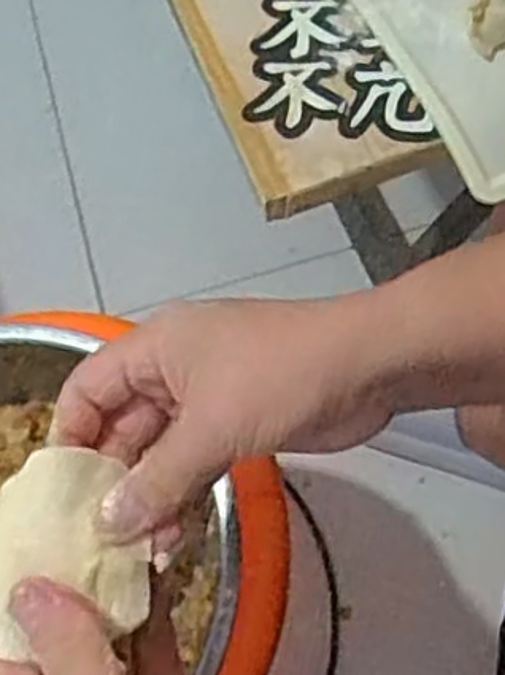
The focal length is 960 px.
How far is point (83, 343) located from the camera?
498 mm

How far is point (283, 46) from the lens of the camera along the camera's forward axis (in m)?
0.38

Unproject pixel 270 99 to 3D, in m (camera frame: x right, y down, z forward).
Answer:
(0.007, -0.092, 0.364)

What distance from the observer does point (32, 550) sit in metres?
0.34

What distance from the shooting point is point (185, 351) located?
34.7 cm

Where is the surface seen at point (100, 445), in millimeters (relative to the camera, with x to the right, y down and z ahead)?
(-54, 37, 368)

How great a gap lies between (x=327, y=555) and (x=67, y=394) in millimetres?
517

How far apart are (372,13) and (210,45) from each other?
0.220 ft

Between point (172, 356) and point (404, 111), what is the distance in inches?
4.92

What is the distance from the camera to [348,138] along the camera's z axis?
0.35m

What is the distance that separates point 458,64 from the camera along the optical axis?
36.3 centimetres

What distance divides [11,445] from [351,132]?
10.20 inches

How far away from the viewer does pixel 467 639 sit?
2.691 ft

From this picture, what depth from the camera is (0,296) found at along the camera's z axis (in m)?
1.00

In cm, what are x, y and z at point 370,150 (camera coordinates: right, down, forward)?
(4.4, -6.9, 34.9)

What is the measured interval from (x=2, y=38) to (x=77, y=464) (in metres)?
0.94

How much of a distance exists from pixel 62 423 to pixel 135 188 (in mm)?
629

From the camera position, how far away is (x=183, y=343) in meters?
0.35
